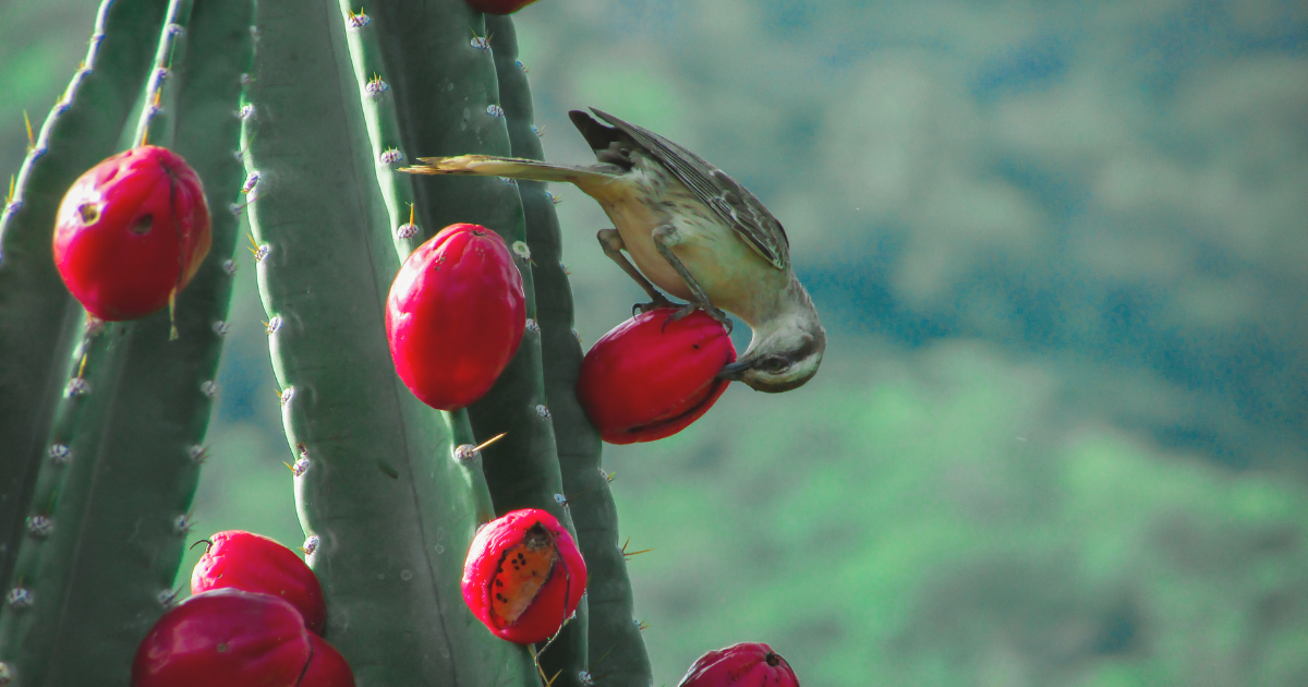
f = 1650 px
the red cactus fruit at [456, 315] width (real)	8.3 cm.
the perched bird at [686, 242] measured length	27.3 cm.
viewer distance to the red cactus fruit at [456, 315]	72.7 cm.
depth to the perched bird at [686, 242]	99.9 cm.
